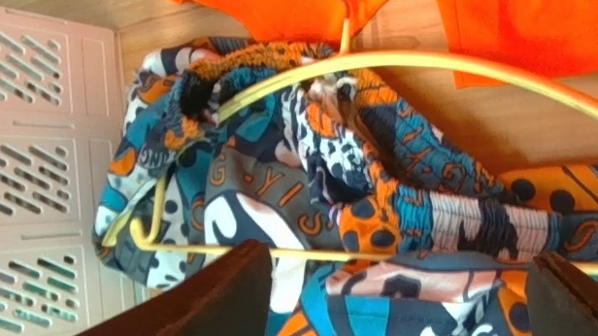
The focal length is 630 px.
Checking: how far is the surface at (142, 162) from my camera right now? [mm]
About 424 millimetres
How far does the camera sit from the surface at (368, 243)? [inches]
About 12.5 inches
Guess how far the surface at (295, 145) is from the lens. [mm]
About 376 millimetres
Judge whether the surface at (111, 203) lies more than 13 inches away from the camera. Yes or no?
Yes
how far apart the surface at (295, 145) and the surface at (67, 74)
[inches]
About 8.9 inches
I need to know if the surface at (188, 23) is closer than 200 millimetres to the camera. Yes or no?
No
